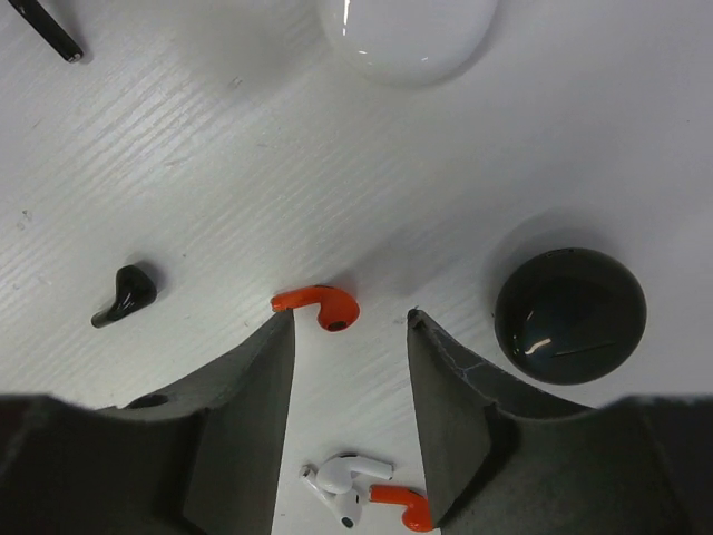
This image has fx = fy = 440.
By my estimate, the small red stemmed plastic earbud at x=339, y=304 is 157 mm from the camera.
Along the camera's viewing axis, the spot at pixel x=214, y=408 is 68 mm out.
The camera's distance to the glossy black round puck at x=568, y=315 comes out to 139 mm.
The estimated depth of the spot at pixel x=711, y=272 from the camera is 153 mm.
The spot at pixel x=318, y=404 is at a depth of 179 mm.
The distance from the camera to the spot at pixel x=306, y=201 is 149 mm.
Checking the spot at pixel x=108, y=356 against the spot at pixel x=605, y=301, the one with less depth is the spot at pixel x=605, y=301.
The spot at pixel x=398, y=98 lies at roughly 136 mm from the camera.
